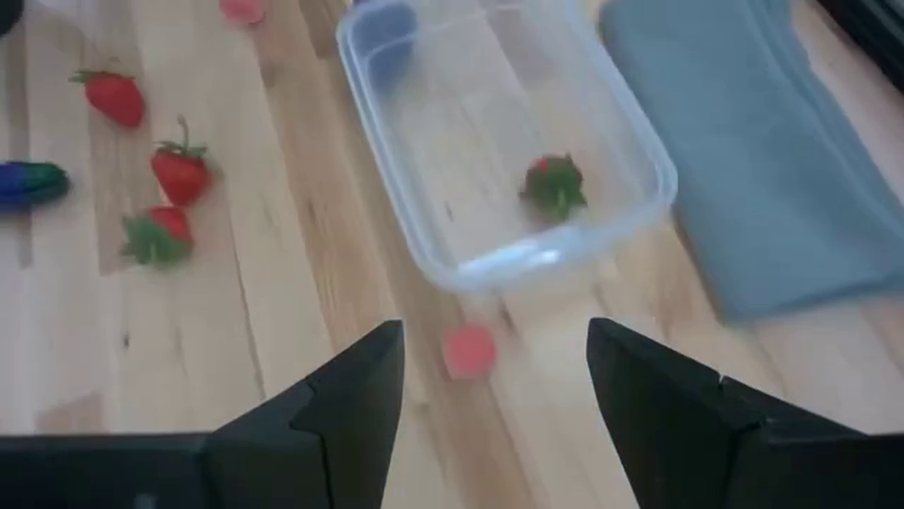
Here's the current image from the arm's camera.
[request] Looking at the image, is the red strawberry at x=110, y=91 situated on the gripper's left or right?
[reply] left
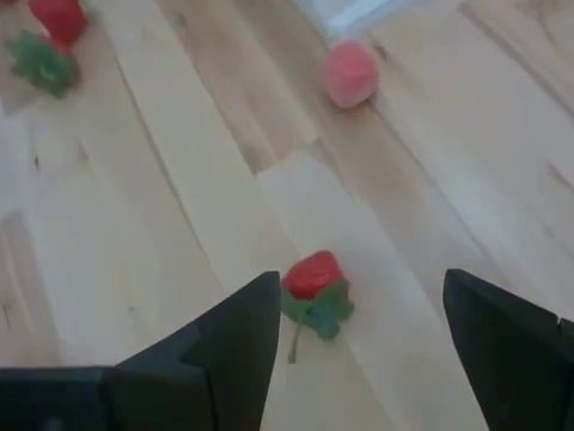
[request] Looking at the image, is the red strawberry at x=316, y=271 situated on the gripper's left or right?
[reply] left
